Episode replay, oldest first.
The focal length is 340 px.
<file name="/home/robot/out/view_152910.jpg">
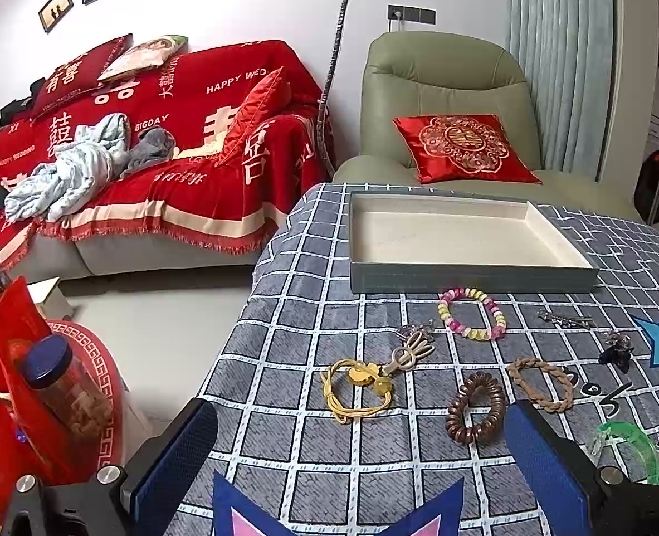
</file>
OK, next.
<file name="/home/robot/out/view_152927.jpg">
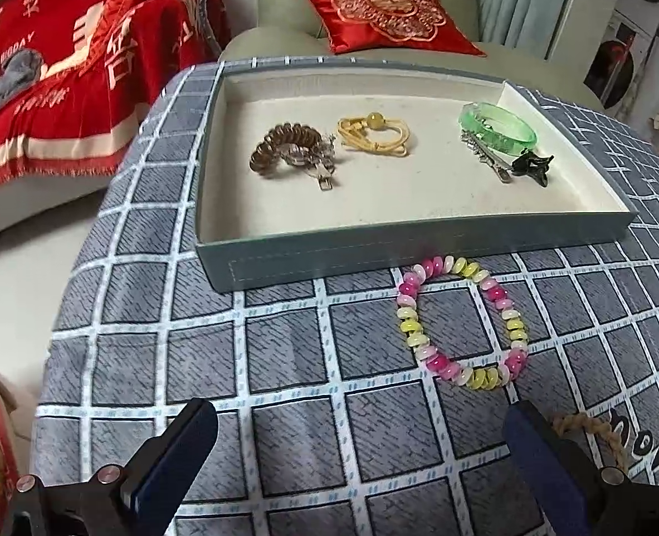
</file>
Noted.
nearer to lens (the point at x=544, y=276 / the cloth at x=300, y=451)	cloth at x=300, y=451
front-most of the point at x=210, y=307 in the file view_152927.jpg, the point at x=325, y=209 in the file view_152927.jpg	point at x=210, y=307 in the file view_152927.jpg
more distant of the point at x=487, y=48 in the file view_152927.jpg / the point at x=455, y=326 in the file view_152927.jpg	point at x=487, y=48 in the file view_152927.jpg
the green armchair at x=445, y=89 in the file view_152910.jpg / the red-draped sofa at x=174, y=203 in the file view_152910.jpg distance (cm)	111.1
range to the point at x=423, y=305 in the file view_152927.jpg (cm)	15.8
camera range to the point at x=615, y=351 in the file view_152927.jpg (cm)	14.4
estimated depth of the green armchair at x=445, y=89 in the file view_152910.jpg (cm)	122.2
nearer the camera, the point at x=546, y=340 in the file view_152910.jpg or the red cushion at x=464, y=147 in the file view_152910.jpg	point at x=546, y=340 in the file view_152910.jpg
